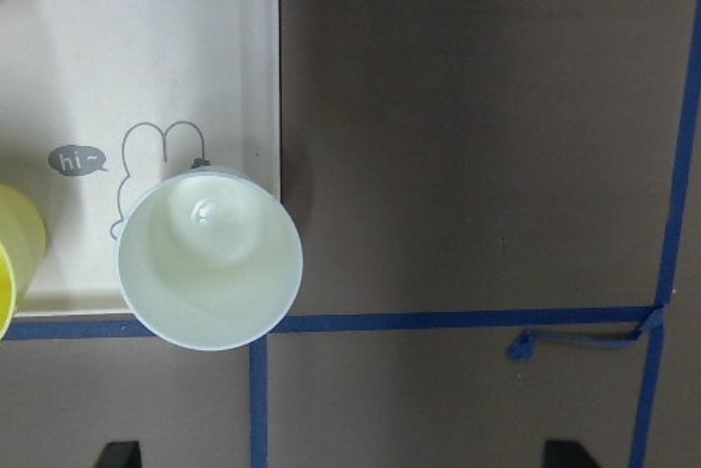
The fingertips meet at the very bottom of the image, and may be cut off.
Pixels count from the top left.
shift to point the jaws at the white cup at column 210, row 250 - Left: 2.4 in, up: 0.7 in.
the white cup at column 210, row 250 distance from viewpoint - 14.0 in.
